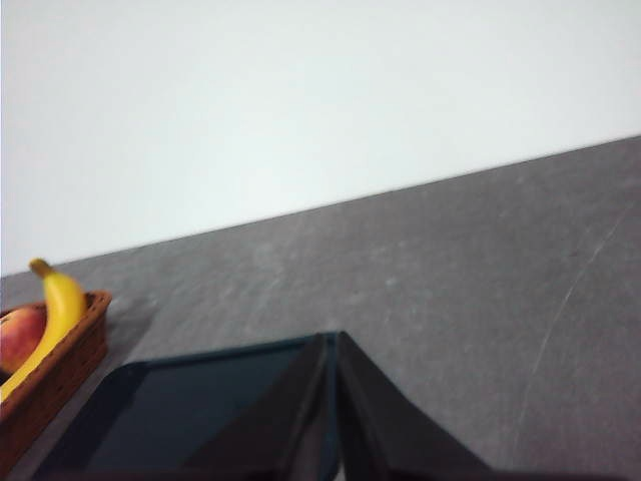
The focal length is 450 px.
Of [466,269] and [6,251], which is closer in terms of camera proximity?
[466,269]

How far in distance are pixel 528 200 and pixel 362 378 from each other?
1.791ft

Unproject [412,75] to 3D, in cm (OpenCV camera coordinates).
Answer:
(12.0, -23.4, 64.9)

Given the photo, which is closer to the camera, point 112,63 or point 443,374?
point 443,374

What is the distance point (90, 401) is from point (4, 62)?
0.58m

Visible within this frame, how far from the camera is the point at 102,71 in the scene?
0.70 m

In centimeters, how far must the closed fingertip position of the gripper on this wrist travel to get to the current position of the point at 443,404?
24.9

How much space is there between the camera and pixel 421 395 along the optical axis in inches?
13.80

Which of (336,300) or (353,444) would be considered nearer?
(353,444)

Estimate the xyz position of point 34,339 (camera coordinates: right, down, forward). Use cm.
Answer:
(-33.0, 11.2, 50.8)

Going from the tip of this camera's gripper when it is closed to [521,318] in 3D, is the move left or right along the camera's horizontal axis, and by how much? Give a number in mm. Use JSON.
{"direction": "right", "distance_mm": 166}

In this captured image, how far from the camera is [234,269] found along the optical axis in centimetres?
64.3

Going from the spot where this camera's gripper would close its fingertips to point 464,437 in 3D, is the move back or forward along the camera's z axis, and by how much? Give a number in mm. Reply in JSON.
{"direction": "forward", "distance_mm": 186}

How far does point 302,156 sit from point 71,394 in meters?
0.45

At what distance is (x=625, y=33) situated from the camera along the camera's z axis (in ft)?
1.95

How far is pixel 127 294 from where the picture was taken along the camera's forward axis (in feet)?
2.20

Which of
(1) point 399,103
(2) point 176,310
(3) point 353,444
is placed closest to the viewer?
(3) point 353,444

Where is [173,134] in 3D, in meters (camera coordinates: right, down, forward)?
(-0.249, -0.168, 0.730)

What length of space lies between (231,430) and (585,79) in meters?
0.71

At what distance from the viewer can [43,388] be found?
1.425ft

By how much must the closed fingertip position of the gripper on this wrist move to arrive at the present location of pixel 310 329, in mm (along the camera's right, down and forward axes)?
(-19, 63, 342)

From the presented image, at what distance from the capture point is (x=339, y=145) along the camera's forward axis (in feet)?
2.32

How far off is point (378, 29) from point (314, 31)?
0.289 ft

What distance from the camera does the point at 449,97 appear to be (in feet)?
2.15

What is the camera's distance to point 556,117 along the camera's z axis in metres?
0.65

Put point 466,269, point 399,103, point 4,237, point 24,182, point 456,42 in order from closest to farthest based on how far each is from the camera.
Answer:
point 466,269
point 456,42
point 399,103
point 24,182
point 4,237

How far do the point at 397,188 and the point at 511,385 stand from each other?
436mm
